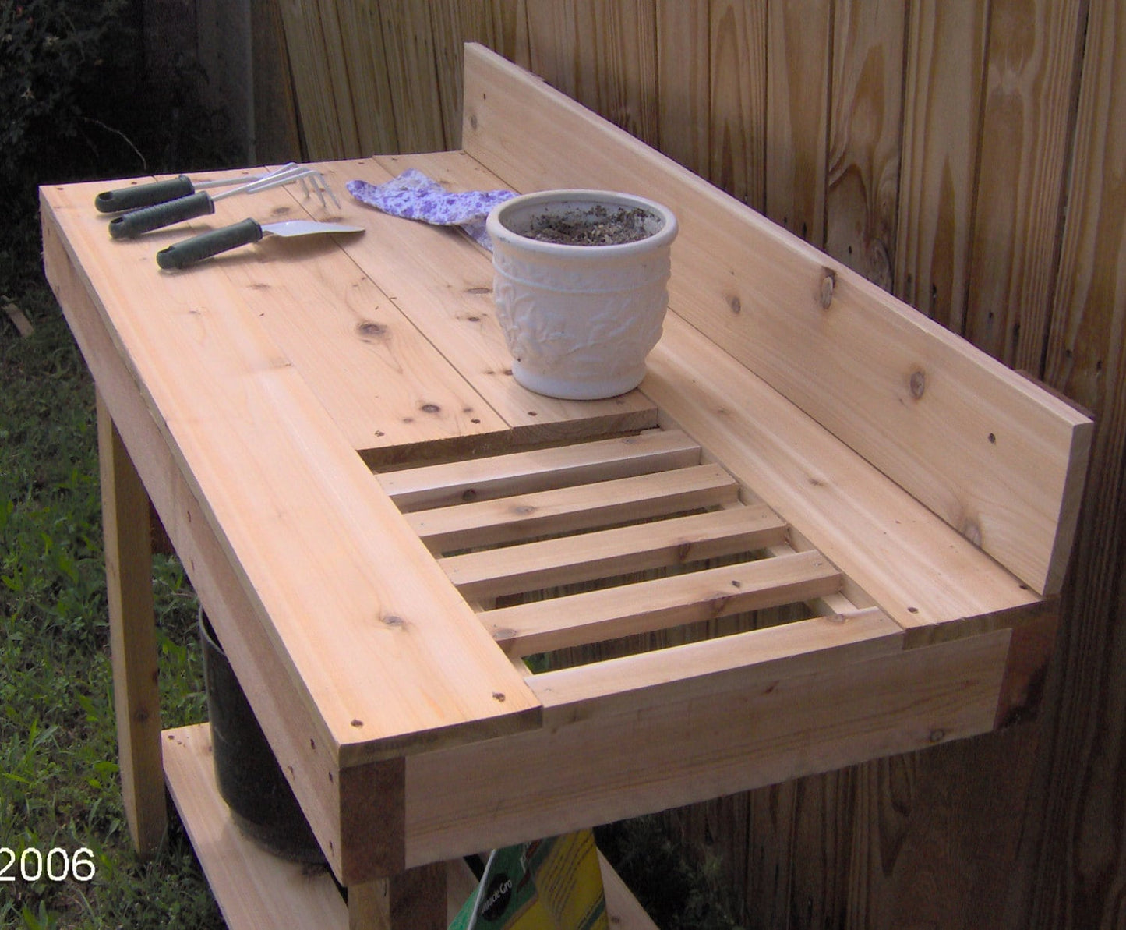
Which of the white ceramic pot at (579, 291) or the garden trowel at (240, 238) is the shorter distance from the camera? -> white ceramic pot
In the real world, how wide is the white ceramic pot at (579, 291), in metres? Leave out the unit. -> 0.176
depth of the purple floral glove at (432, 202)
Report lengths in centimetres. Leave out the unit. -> 269.3
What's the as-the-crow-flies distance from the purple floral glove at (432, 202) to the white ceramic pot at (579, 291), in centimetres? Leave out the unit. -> 60.3
